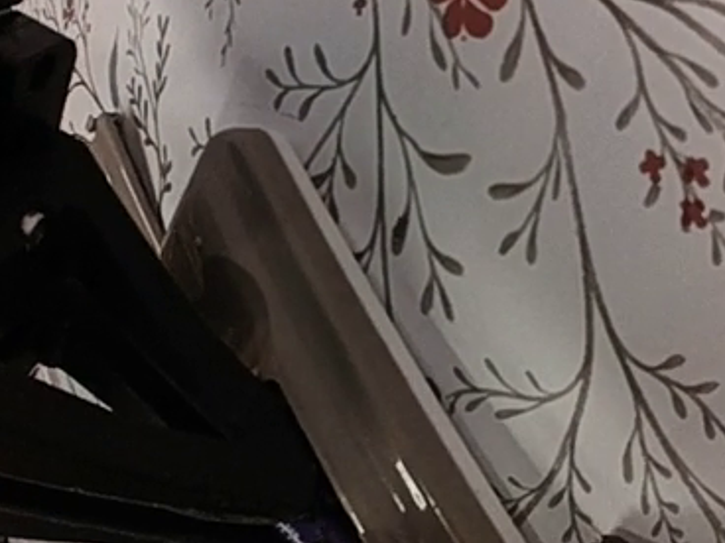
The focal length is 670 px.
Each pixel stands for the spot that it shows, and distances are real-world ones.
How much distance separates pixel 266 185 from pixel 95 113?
0.486ft

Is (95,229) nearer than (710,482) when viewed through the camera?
No

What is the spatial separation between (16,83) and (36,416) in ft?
0.17

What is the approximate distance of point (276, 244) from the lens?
124 millimetres

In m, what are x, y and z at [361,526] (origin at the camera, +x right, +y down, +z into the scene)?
(-0.001, 0.041, 0.104)

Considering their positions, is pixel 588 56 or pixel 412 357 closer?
pixel 588 56

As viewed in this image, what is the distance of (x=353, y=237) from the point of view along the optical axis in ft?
0.43

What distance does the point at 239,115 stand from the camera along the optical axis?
0.16 meters

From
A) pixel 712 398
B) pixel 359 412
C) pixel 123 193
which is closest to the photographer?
pixel 712 398

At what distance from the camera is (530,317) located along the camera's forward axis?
0.10 m

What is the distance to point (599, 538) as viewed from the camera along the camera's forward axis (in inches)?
3.72

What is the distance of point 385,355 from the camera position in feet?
0.38

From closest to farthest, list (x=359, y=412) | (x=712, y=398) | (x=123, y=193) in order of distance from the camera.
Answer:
(x=712, y=398), (x=359, y=412), (x=123, y=193)

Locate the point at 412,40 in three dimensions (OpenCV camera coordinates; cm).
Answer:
(0.8, -4.0, 11.2)

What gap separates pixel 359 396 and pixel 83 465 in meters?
0.05

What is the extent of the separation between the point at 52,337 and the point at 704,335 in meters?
0.12

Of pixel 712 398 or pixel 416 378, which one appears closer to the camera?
pixel 712 398

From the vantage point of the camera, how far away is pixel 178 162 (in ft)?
0.61

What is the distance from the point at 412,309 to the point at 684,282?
5.1 cm

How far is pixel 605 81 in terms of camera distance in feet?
0.28

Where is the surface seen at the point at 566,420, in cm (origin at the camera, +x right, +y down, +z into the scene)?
(3.0, 2.3, 9.7)

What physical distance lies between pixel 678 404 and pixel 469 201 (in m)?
0.05

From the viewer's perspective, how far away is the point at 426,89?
111mm
